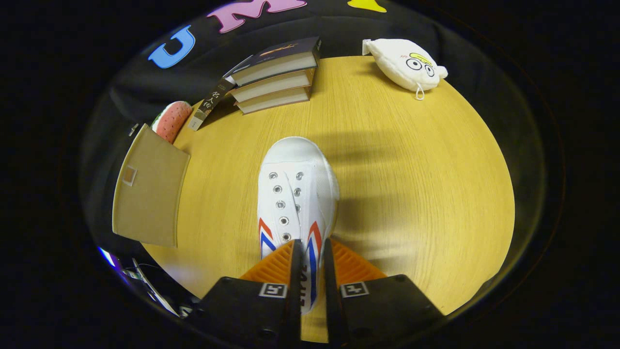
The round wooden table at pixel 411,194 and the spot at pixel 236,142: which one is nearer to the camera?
Should be the round wooden table at pixel 411,194.
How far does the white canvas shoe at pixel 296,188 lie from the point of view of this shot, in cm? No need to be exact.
15cm from the camera.
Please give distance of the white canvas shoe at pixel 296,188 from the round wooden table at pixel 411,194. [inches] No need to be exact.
roughly 5in
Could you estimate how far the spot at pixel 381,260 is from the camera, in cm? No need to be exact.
14cm, roughly.
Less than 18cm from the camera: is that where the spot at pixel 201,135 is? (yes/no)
no
